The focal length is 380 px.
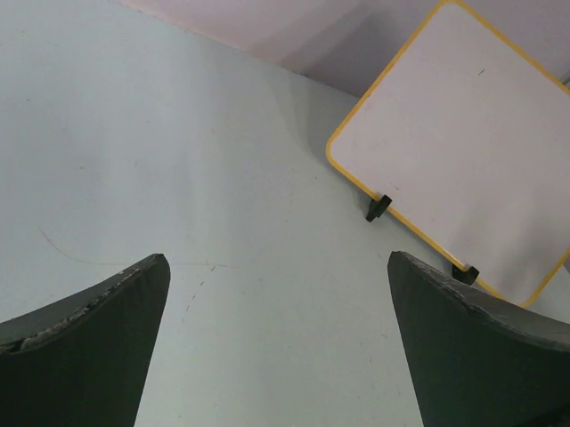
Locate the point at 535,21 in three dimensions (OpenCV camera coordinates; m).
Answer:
(0.465, -0.356, 0.708)

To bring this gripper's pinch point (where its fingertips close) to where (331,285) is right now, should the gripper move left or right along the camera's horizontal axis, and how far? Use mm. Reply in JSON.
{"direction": "right", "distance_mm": 52}

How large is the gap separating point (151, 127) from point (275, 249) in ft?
0.608

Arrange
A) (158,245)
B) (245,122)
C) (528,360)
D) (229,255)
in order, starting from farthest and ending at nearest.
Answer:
(245,122) → (229,255) → (158,245) → (528,360)

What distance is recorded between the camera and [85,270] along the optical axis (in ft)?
0.932

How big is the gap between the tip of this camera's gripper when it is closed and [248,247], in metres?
0.231

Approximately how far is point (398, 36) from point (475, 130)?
269 millimetres

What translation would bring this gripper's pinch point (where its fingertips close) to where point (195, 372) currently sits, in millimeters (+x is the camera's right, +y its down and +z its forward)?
(-63, 98, 132)

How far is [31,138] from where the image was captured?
1.067 ft

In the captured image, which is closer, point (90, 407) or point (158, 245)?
point (90, 407)

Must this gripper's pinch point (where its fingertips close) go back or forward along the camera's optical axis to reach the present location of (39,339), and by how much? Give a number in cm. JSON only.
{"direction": "back", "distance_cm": 7.8}

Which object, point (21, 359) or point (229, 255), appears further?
point (229, 255)

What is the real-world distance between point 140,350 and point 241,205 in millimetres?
290

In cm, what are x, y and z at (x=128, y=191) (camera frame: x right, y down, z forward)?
(-14.1, -2.0, 34.4)

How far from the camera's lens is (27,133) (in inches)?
12.85

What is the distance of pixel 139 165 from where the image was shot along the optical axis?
368 mm

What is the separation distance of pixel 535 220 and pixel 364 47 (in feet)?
1.313

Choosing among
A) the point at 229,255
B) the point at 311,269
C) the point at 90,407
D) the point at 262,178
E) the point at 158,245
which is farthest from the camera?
the point at 262,178

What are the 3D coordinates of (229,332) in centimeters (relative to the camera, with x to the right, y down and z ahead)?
(-4.6, 9.8, 31.4)

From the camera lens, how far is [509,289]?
513mm

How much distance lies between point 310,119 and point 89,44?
1.016ft

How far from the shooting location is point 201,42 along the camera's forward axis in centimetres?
57.1

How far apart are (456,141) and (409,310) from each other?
446 millimetres

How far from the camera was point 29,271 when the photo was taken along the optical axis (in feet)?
0.867

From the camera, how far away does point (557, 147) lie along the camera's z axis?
20.13 inches

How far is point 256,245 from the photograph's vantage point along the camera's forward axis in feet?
1.260

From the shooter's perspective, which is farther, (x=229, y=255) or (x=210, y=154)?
(x=210, y=154)
